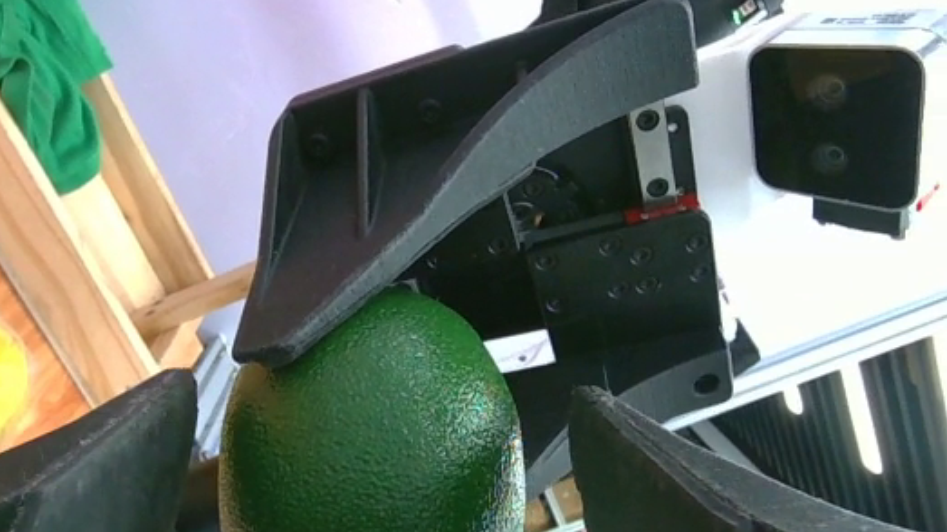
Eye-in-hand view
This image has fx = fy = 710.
my fingertips and the green fruit at [373, 462], less than 0.61 inches apart?
(1) Yes (2) No
2
